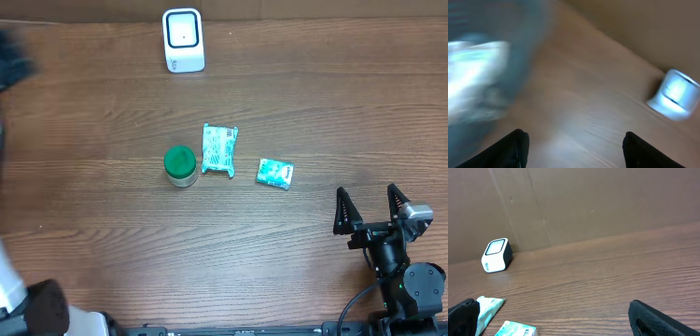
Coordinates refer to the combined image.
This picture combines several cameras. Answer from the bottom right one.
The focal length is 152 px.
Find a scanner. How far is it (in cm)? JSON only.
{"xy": [496, 255], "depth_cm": 55.3}
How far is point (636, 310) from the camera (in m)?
0.087
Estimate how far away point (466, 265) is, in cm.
72.0
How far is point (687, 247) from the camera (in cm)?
41.0
